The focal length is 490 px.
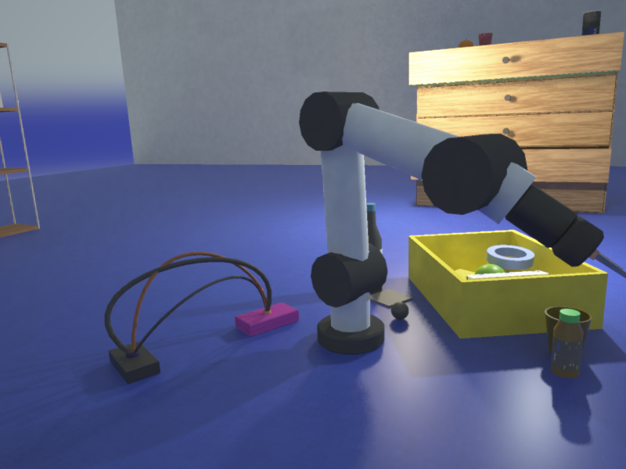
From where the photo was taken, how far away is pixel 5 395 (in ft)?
2.749

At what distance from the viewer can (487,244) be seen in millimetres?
1356

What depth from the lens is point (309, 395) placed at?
80.3 centimetres

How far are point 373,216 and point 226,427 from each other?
0.660 metres

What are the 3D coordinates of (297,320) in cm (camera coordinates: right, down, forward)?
(-3.4, 19.4, 109.9)

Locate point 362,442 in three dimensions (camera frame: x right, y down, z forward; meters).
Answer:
(0.070, 0.291, 0.682)

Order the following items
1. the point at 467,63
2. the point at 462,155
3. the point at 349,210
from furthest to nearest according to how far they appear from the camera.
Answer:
the point at 467,63
the point at 349,210
the point at 462,155

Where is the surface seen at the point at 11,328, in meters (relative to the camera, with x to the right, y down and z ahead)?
(-0.697, 0.218, 1.124)

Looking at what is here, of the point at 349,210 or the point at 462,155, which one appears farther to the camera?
the point at 349,210

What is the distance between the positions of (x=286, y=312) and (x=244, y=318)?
9.3 cm

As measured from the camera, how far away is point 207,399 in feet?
2.637

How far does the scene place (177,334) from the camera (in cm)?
105.9

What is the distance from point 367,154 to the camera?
823 millimetres

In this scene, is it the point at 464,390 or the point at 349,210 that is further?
the point at 349,210

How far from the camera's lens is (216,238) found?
192.6 centimetres

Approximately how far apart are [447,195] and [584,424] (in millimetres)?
388

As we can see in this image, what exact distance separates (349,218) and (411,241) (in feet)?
1.503

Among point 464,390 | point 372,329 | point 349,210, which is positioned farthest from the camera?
point 372,329

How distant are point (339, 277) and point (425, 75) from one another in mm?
1528

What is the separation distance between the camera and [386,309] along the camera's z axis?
1.146 m

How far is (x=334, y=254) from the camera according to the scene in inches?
36.16

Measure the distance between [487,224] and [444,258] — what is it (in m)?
0.723
